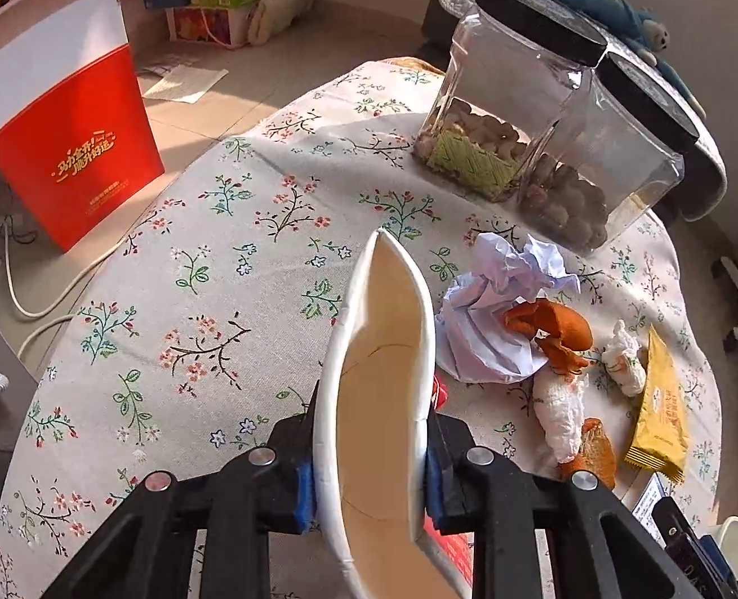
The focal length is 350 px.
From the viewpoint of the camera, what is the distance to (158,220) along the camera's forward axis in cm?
21.2

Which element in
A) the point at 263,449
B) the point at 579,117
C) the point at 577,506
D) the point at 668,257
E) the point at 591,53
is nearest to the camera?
the point at 577,506

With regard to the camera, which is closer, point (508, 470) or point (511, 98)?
point (508, 470)

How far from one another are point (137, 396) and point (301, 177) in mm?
188

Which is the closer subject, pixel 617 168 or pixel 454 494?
pixel 454 494

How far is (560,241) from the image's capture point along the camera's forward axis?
10.32 inches

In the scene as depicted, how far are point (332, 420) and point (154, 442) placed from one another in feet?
0.46

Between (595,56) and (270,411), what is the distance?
288 mm

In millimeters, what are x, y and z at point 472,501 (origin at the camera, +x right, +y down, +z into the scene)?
(23, 45, 66)

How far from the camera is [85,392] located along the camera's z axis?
15.4cm

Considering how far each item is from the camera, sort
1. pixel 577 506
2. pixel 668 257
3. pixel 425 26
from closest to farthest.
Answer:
pixel 577 506 < pixel 668 257 < pixel 425 26

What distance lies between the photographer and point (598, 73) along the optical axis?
161 mm

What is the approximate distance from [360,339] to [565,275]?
0.11 meters

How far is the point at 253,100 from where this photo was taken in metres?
0.68

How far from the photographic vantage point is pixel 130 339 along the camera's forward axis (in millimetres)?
175

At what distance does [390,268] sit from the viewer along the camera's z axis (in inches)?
3.94

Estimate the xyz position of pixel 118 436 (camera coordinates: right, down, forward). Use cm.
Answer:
(-14.5, 7.8, 15.1)

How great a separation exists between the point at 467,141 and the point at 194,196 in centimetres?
20.8

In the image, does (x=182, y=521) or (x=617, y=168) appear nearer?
(x=182, y=521)

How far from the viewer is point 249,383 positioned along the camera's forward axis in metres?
0.18

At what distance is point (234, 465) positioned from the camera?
71 mm

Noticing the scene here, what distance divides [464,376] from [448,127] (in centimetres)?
18.1

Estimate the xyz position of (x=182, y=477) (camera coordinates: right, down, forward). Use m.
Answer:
(-0.101, 0.095, 0.150)
